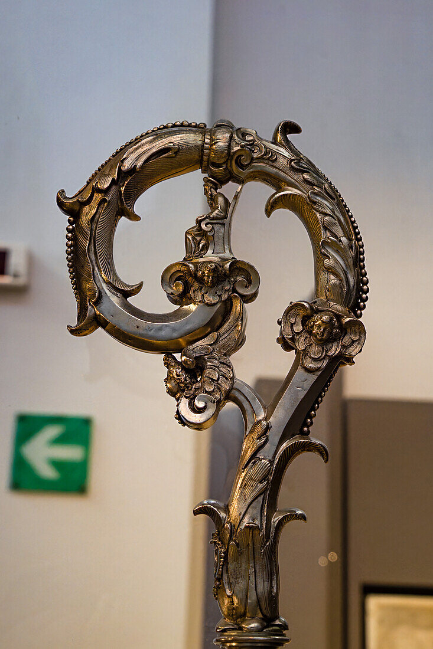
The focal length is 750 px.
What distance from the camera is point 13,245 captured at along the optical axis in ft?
3.64

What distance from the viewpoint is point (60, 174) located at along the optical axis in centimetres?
115

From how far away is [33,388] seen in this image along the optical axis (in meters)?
1.08

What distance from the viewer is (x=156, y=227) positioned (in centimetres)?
115

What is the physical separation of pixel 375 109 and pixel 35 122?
575 mm

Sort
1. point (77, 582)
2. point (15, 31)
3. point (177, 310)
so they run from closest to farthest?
point (177, 310) → point (77, 582) → point (15, 31)

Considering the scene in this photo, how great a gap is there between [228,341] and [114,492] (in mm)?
443

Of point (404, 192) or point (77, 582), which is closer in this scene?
point (77, 582)

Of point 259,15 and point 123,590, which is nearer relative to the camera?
point 123,590

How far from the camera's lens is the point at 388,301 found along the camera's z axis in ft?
3.96

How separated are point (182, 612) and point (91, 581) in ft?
0.43

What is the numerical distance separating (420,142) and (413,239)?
0.59 feet

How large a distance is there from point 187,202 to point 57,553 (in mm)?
553

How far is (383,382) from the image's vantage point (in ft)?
3.88

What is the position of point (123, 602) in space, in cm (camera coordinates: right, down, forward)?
(-13, 38, 101)

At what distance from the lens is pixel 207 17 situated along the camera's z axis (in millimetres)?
1225

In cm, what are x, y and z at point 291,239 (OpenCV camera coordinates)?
(12, -14, 122)

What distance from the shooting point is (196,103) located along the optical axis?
1188mm

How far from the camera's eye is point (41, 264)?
1119 mm

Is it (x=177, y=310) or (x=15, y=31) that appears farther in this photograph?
(x=15, y=31)

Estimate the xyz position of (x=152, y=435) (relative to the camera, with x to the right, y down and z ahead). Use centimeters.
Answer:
(-9, 16, 109)

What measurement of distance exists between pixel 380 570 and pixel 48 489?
0.49m

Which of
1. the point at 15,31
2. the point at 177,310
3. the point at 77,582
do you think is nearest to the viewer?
the point at 177,310
